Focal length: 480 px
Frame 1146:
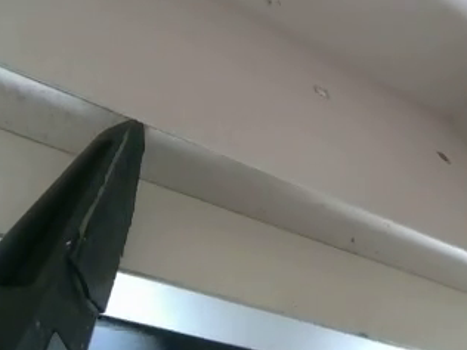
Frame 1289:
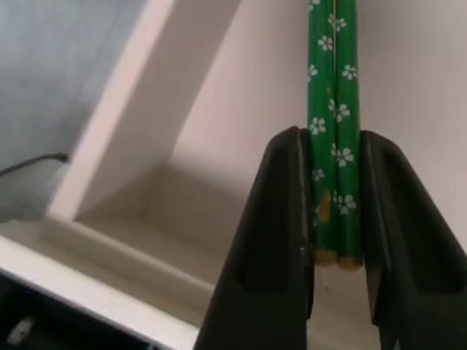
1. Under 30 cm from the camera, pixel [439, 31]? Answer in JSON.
{"estimate": false}
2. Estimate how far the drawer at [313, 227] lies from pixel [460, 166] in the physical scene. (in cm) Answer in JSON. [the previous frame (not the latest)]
{"estimate_cm": 11.3}
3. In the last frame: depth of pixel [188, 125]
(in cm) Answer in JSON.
{"estimate_cm": 47.2}
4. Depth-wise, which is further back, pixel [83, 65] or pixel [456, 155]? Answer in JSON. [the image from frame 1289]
{"estimate": "pixel [83, 65]"}
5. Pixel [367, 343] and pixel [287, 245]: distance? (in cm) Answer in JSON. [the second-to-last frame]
{"estimate_cm": 3.5}
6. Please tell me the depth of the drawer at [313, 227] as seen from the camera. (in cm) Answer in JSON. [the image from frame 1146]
{"estimate_cm": 14.9}
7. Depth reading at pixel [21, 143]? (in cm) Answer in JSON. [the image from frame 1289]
{"estimate_cm": 89.8}
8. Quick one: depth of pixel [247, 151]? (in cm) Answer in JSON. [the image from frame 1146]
{"estimate_cm": 14.4}
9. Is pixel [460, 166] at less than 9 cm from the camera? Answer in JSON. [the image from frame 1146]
{"estimate": false}
